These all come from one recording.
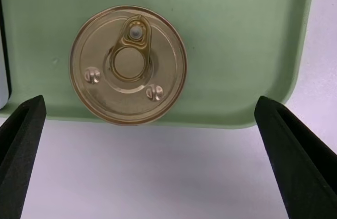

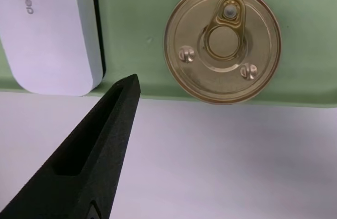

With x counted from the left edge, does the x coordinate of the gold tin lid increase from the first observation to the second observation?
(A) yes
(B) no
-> A
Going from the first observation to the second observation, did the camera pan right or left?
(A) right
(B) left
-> B
